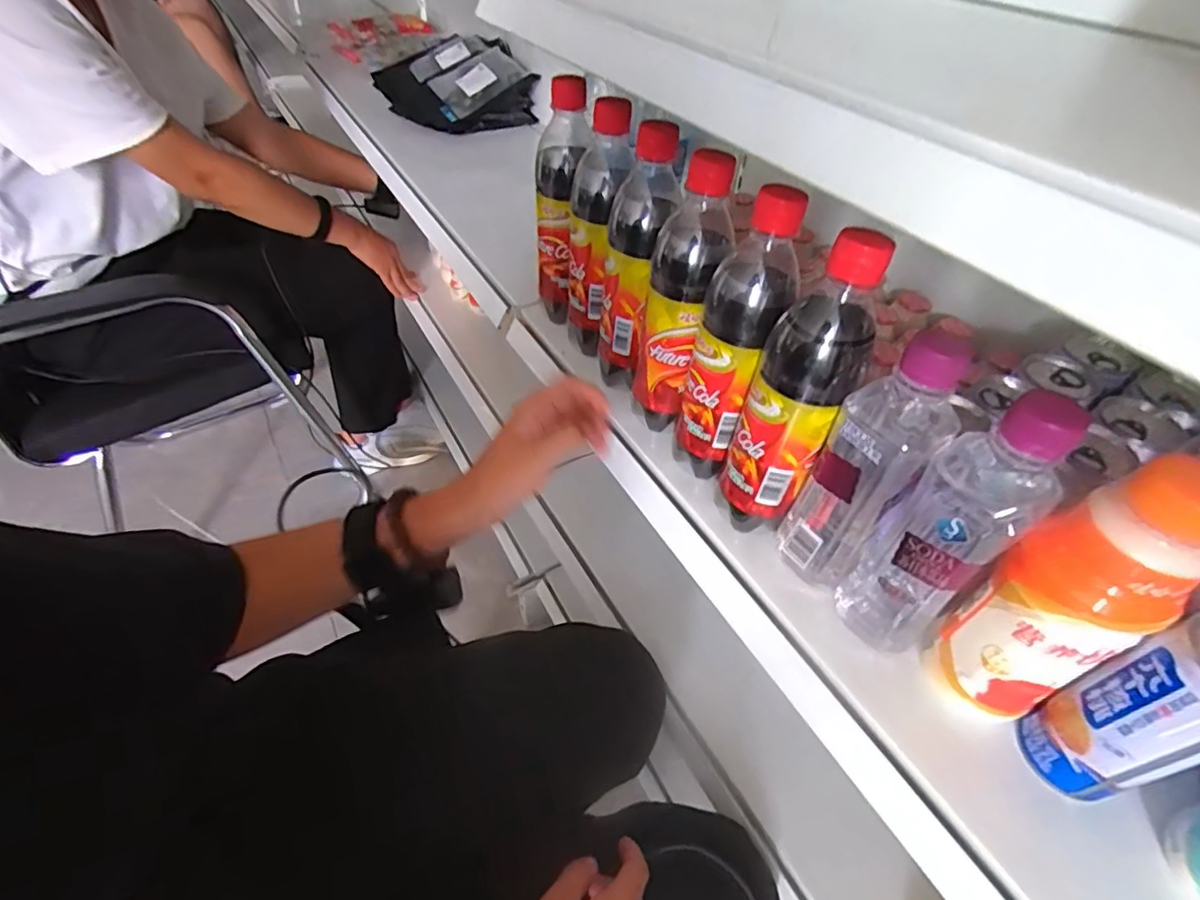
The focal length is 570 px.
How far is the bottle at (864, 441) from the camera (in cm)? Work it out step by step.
Edge pixels: (966, 338), (786, 563)
Real span ≈ 18.2 cm
Span in pixels = sqrt((966 - 786)^2 + (563 - 338)^2) = 288 px
Distance = focal length * real span / span in pixels = 570 * 18.2 / 288 = 36.0 cm
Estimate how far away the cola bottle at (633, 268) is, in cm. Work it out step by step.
Edge pixels: (674, 123), (602, 378)
Real span ≈ 22.8 cm
Span in pixels = sqrt((674 - 602)^2 + (378 - 123)^2) = 265 px
Distance = focal length * real span / span in pixels = 570 * 22.8 / 265 = 49.0 cm
